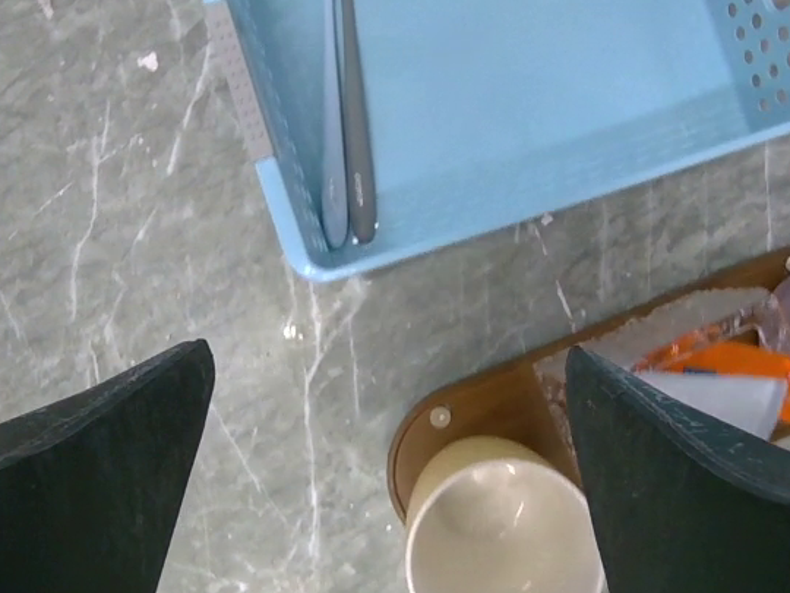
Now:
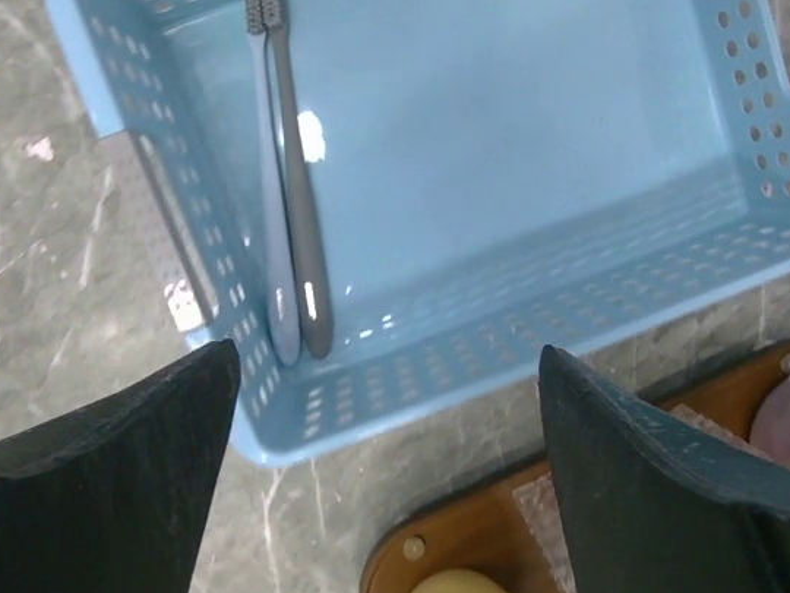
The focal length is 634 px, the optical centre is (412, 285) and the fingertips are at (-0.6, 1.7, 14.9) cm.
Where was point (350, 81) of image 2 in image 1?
[401, 10]
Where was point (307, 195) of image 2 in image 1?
[360, 102]
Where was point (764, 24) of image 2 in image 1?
out of view
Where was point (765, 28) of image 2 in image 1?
out of view
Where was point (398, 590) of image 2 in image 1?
[422, 457]
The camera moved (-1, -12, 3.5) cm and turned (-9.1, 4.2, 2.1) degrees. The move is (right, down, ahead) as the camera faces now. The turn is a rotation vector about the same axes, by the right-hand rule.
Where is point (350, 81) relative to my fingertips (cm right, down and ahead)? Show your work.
Match in image 1: (401, 10)
Lens distortion: small
Without the rotation = (401, 10) rotated by (9.1, -4.2, -2.1) degrees = (338, -120)
Disparity in y = -120 - 81 = -201 px
Pixels from centre = -120 - 285 = -405 px
Depth = (focal length × move down - pixels from centre × move ahead) / disparity = (634 × (-12) - (-405) × 3.5) / (-201) = (-7608 - (-1417.5)) / (-201) = -6190.5 / (-201) = 30.8 cm
Right of the camera = (x - centre x) × depth / focal length = (350 - 412) × 30.8 / 634 = -3.0 cm
Down from the camera = (y - centre y) × depth / focal length = (81 - 285) × 30.8 / 634 = -9.9 cm
Offset = (right, down, depth) - fingertips = (-3.0, -9.9, 30.8) - (-0.6, 1.7, 14.9) = (-2.4, -11.6, 15.9) cm
Is that point where the fingertips would close? no
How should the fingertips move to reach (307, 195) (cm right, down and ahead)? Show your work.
Match in image 1: (360, 102)
Lens distortion: small
Without the rotation = (360, 102) rotated by (9.1, -4.2, -2.1) degrees = (299, -13)
Disparity in y = -13 - 195 = -208 px
Pixels from centre = -13 - 285 = -298 px
Depth = (focal length × move down - pixels from centre × move ahead) / disparity = (634 × (-12) - (-298) × 3.5) / (-208) = (-7608 - (-1043)) / (-208) = -6565 / (-208) = 31.6 cm
Right of the camera = (x - centre x) × depth / focal length = (307 - 412) × 31.6 / 634 = -5.2 cm
Down from the camera = (y - centre y) × depth / focal length = (195 - 285) × 31.6 / 634 = -4.5 cm
Offset = (right, down, depth) - fingertips = (-5.2, -4.5, 31.6) - (-0.6, 1.7, 14.9) = (-4.6, -6.2, 16.7) cm
Is that point where the fingertips would close? no
